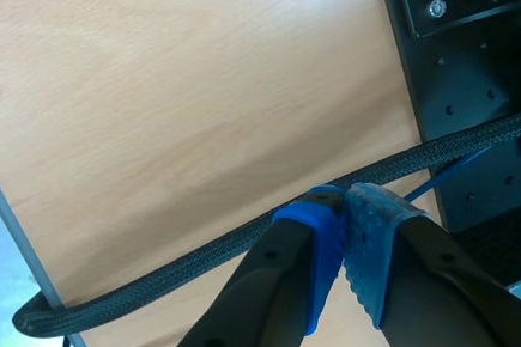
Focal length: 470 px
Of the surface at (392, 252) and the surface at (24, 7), the surface at (24, 7) is lower.
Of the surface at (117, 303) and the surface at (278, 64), the surface at (278, 64) is lower.
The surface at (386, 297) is 17.7 cm above the tabletop.
